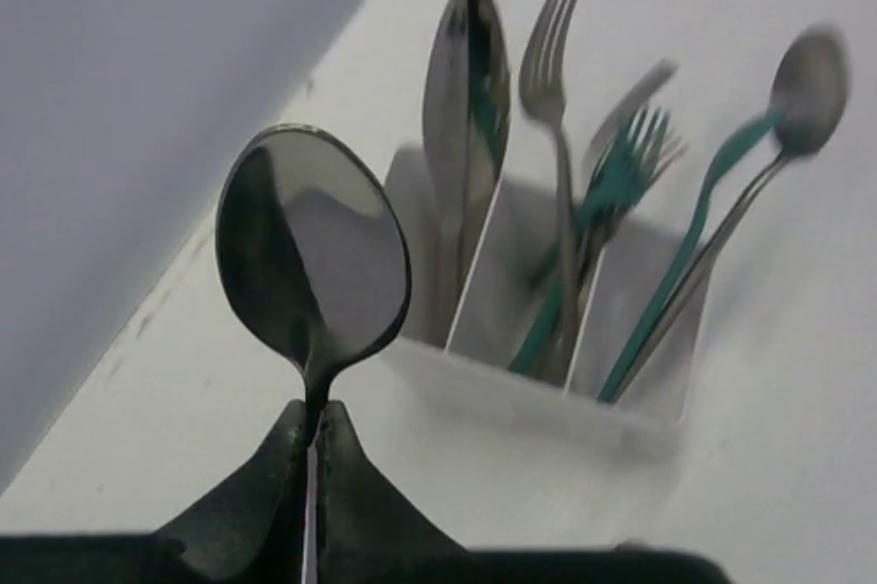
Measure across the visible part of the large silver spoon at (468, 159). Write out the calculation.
True size ≈ 3.5 cm
Edges: (427, 159), (503, 159)
Size in the image = 503 - 427 = 76 px
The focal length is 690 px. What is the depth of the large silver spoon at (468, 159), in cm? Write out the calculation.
Distance = focal length × true size / size in the image = 690 × 3.5 / 76 = 31.8 cm
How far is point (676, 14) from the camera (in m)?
0.458
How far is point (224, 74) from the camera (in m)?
0.546
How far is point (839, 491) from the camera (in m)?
0.326
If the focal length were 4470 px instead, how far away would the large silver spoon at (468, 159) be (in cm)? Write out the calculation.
Distance = focal length × true size / size in the image = 4470 × 3.5 / 76 = 205.9 cm
